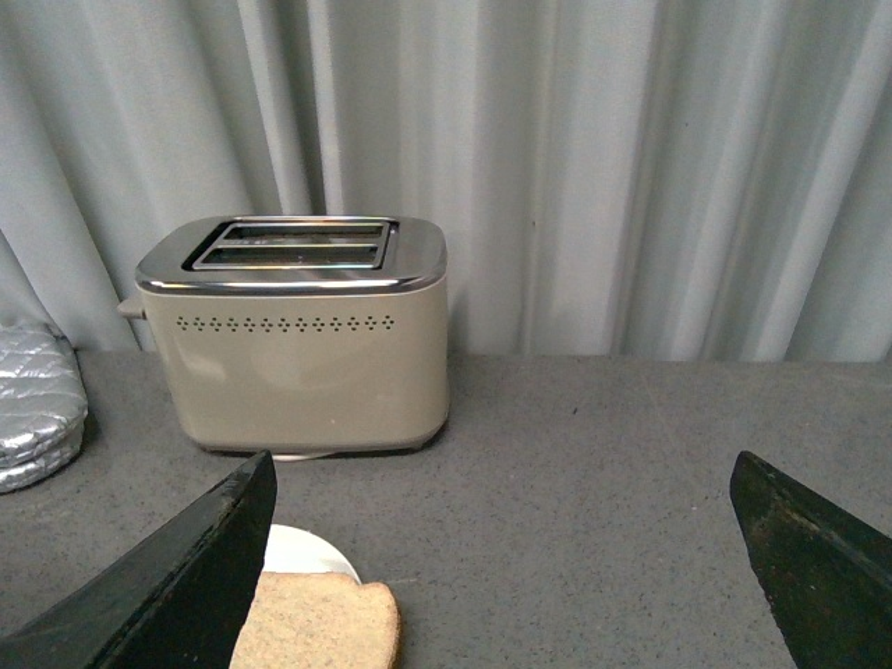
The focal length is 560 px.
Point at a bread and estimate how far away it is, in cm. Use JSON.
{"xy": [314, 620], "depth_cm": 34.9}
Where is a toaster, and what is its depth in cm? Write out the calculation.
Position in the image: (298, 335)
Edge pixels: (154, 337), (446, 337)
Apparent span = 446 - 154 = 292 px
True span: about 23.9 cm
Depth = focal length * true span / apparent span = 560 * 23.9 / 292 = 45.8 cm
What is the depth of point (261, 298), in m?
0.418
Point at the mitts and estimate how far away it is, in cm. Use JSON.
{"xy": [35, 403], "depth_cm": 50.9}
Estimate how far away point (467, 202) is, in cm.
58.9
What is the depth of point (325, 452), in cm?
50.6
